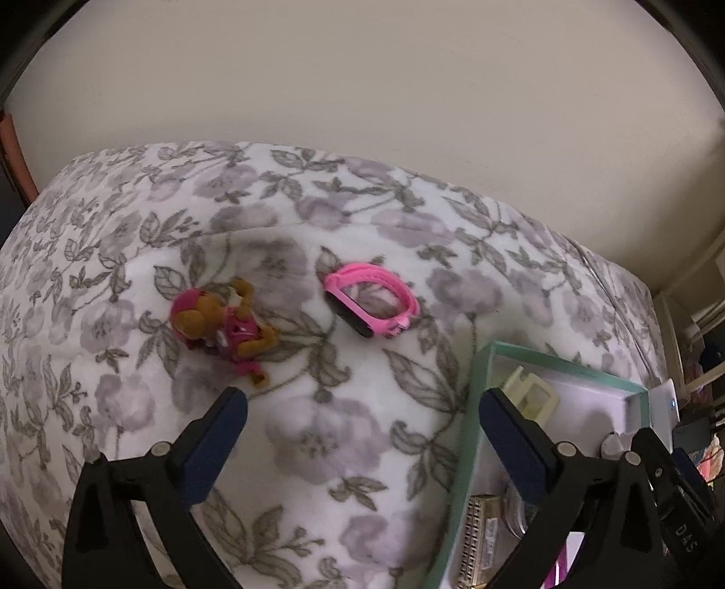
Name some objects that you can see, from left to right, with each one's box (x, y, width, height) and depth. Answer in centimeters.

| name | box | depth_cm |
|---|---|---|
| pink brown toy figure | [170, 279, 108, 108] | 14.8 |
| pink fitness band | [324, 263, 96, 75] | 18.4 |
| white plastic object | [502, 366, 59, 62] | 15.5 |

